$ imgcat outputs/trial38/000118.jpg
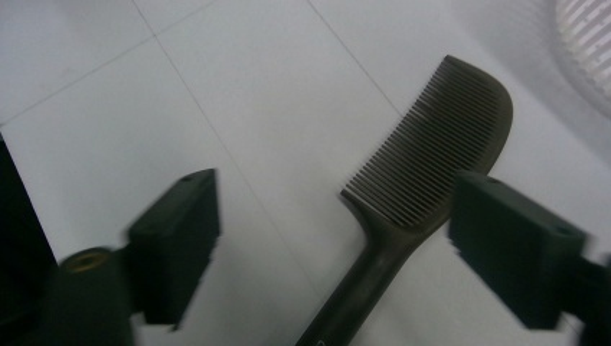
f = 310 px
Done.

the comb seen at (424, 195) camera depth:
15.9 centimetres.
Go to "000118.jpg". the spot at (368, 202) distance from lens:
16.2 centimetres.
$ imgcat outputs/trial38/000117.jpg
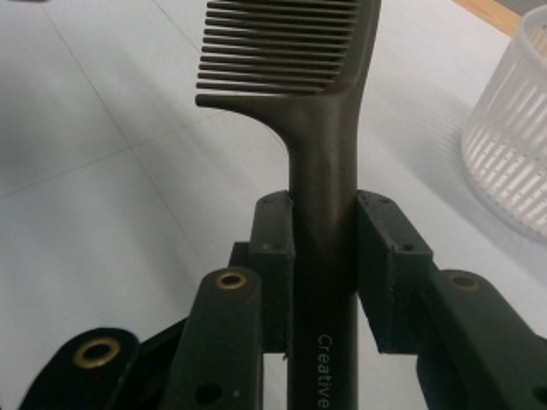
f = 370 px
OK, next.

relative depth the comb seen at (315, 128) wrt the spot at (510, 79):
-12.9 centimetres.
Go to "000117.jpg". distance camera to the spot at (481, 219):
24.5 centimetres.
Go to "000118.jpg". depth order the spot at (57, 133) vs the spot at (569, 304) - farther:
The spot at (57, 133).
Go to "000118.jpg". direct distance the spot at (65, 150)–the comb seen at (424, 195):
20.3 centimetres.
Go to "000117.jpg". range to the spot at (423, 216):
24.3 centimetres.
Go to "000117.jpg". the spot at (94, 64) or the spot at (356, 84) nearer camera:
The spot at (356, 84).
